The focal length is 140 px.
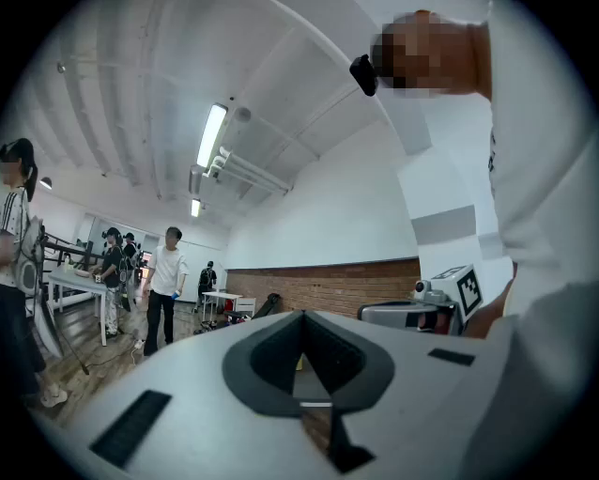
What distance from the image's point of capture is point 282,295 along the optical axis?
214.9 centimetres

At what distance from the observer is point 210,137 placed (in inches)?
58.23

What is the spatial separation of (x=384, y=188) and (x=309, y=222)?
0.99 metres

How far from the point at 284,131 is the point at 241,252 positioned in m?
3.00

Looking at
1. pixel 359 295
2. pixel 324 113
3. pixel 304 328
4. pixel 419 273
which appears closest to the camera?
pixel 304 328

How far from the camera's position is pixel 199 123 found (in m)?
1.68

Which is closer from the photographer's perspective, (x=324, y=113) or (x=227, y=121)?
(x=324, y=113)

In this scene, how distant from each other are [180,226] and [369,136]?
19.636ft

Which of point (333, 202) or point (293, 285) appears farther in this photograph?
point (293, 285)

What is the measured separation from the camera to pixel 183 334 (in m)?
1.89

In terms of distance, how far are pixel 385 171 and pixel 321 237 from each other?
0.97 m

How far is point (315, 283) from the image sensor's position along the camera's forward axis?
1706 mm

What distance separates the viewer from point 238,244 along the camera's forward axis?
160.69 inches

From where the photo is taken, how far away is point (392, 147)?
3.749 ft

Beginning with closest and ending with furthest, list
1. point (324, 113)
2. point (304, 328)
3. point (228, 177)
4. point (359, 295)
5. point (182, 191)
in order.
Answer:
point (304, 328) → point (359, 295) → point (324, 113) → point (228, 177) → point (182, 191)

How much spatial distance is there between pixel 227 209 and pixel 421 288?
177.35 inches

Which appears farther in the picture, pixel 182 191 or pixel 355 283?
pixel 182 191

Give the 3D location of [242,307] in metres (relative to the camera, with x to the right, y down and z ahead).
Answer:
(-1.030, 1.228, 2.332)

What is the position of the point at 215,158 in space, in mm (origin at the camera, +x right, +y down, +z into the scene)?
(-1247, -1215, 1757)

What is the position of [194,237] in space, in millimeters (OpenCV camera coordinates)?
(-3880, -106, 4574)

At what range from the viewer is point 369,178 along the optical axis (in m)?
1.31

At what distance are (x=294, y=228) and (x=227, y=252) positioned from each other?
12.754ft

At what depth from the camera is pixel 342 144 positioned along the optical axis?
173.2cm
